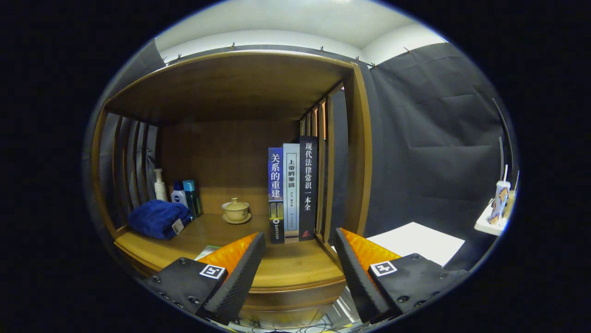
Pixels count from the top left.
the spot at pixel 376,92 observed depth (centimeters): 115
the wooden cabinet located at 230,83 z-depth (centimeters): 23
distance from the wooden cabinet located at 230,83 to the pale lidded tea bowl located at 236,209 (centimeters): 41
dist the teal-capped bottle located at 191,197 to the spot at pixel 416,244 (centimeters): 95
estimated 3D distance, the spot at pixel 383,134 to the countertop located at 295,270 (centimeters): 129
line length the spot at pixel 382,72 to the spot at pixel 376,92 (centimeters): 33
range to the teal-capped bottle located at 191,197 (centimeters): 44
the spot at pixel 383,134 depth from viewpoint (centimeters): 113
